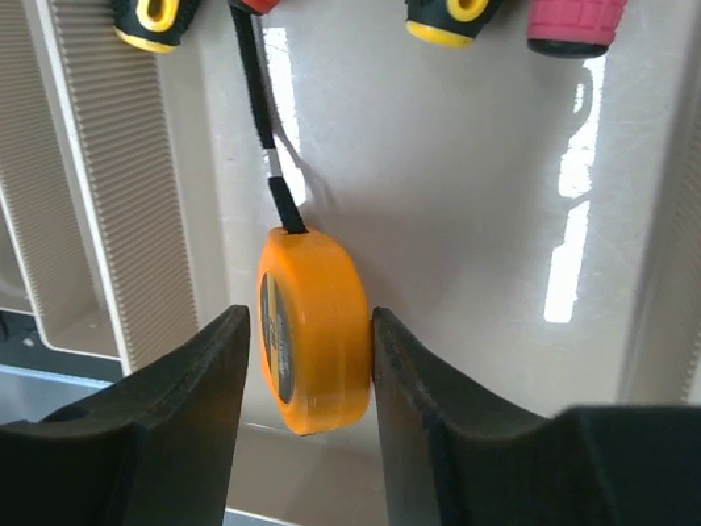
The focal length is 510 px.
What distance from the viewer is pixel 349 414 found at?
0.141 m

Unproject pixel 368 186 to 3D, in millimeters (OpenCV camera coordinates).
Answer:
(6, -24, 161)

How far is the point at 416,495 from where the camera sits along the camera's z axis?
72 millimetres

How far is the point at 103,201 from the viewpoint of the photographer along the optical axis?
0.150 meters

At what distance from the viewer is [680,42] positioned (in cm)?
12.3

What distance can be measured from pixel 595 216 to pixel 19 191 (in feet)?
0.867

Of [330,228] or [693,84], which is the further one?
[330,228]

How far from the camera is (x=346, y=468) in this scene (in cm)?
20.1

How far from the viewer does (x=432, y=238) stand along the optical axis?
16.2 cm

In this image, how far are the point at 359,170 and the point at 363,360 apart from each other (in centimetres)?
6.0

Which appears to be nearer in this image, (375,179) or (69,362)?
(375,179)

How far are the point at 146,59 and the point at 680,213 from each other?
0.159m

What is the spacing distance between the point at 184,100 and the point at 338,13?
6.0 centimetres

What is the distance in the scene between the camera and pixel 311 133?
16.0 centimetres

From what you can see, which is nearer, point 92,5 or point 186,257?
point 92,5

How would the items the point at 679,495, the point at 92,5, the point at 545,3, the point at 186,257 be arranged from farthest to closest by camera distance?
1. the point at 186,257
2. the point at 92,5
3. the point at 545,3
4. the point at 679,495

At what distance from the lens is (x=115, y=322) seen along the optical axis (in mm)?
164

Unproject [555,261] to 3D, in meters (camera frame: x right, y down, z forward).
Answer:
(0.061, -0.001, 0.154)

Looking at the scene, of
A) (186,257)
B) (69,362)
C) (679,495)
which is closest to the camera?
(679,495)

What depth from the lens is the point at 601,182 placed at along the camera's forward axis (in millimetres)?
141

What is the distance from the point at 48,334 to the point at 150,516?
0.261 m

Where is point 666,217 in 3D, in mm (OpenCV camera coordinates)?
(84, -12, 138)
